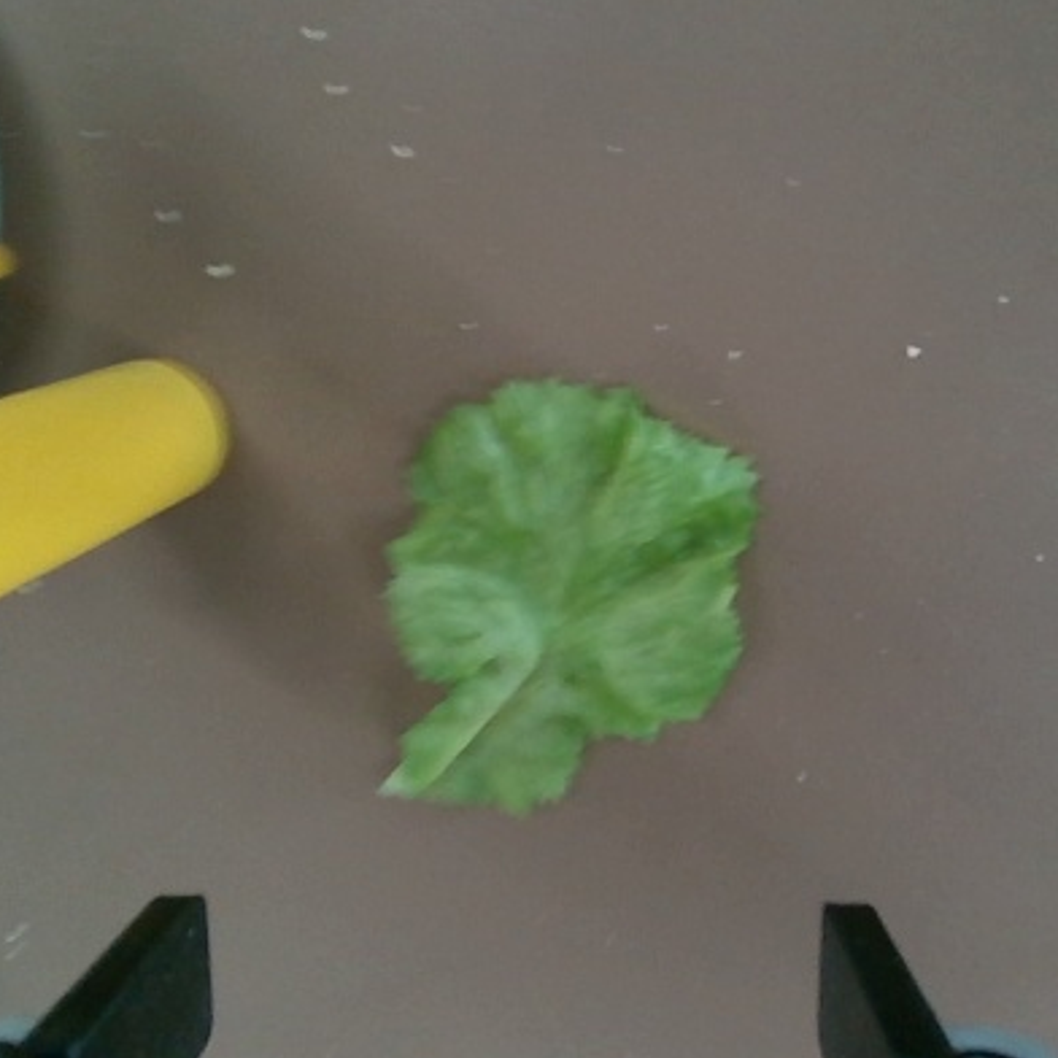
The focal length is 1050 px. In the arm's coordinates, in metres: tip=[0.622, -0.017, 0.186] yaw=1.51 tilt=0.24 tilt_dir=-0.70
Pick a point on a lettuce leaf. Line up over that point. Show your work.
Lettuce leaf: at (565, 568)
Where the gripper would land: (631, 565)
Error right in the picture ≈ -0.021 m
Error up in the picture ≈ -0.002 m
Picture right, in the arm's axes = (cos(yaw), sin(yaw)) = (cos(1.51), sin(1.51)) = (0.061, 0.998)
Picture up, in the arm's axes = (-sin(yaw), cos(yaw)) = (-0.998, 0.061)
Move = error right · picture right + error up · picture up = -0.021 · (0.061, 0.998) + (-0.002) · (-0.998, 0.061) = (0.001, -0.021) m
Goal = tip + move = (0.622, -0.017) + (0.001, -0.021) = (0.623, -0.038) m
Length of the move = √(0.001² + (-0.021)²) = 0.021 m
Already lined up (within 0.02 m)? 0.021 ≥ 0.02, so no
